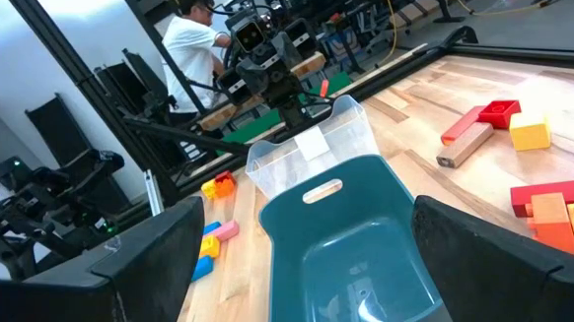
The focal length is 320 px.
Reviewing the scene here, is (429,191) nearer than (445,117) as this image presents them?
Yes

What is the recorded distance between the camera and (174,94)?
2.183m

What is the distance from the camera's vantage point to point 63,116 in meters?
3.693

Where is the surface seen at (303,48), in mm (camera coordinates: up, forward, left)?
(202, 575, -29)

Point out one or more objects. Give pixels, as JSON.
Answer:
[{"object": "person", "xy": [192, 43]}]

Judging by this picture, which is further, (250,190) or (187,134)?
(187,134)

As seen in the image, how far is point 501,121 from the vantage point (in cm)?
38.4

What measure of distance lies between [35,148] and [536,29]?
17.348 feet

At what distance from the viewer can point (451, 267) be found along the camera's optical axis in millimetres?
87

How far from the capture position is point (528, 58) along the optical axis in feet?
1.626

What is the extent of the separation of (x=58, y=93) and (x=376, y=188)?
4533mm

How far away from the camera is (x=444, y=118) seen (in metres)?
0.482

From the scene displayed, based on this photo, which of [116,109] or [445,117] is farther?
[116,109]

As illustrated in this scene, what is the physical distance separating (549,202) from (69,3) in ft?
14.167

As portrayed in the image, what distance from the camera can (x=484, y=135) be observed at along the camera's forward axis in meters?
0.386

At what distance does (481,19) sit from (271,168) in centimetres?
385.2

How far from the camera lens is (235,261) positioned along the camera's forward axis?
1.464 feet

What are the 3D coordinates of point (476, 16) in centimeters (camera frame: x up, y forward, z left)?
(160.7, 352.6, -210.6)
